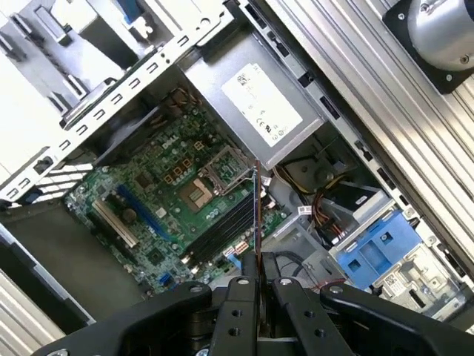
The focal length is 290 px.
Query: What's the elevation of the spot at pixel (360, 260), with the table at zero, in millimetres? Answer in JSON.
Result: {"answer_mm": 166}
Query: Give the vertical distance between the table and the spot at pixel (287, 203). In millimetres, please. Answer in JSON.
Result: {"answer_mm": 0}
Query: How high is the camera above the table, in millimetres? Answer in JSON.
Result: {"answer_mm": 451}
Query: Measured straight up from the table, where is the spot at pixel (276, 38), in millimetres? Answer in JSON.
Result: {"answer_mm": 164}
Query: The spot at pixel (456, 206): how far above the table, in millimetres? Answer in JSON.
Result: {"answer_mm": 0}
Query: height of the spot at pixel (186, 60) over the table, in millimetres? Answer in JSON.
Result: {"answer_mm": 154}
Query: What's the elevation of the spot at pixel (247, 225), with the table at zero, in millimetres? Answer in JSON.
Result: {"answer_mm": 18}
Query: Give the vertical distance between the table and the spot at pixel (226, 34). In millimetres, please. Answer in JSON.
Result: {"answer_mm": 159}
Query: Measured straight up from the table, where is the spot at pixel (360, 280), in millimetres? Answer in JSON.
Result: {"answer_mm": 167}
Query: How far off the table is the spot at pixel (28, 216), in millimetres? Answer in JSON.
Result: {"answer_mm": 86}
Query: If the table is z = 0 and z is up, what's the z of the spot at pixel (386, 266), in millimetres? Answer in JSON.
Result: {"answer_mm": 163}
